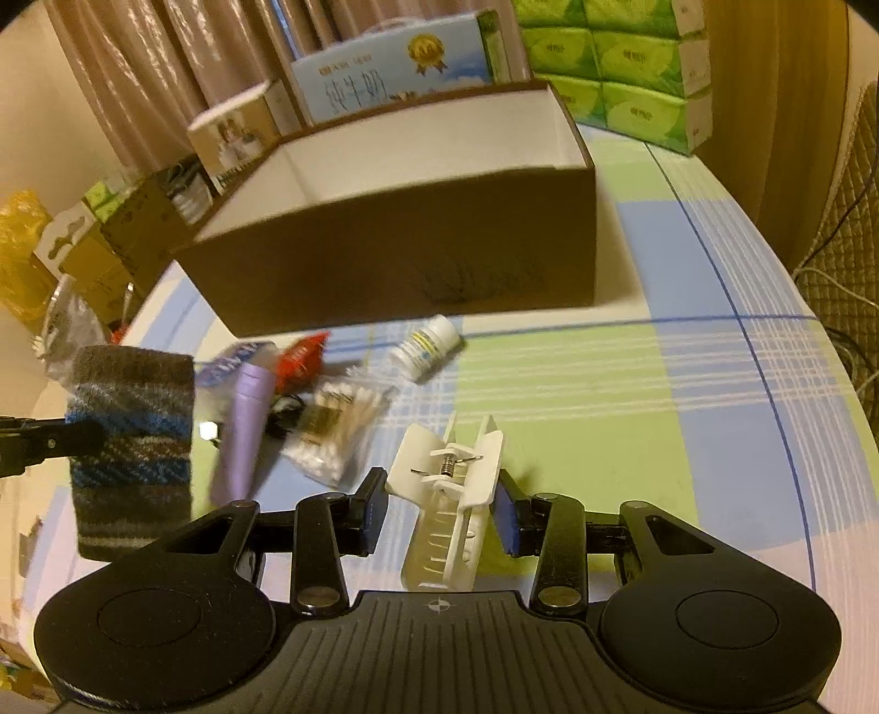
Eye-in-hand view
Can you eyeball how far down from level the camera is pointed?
48°
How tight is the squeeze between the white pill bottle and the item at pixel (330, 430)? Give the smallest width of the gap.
1.7 centimetres
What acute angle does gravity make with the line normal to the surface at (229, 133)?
90°
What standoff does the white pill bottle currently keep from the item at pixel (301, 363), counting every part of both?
4.9 centimetres
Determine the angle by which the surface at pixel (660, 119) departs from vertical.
3°
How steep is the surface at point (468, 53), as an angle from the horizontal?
89°
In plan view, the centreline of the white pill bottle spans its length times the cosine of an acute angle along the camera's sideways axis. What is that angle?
39°
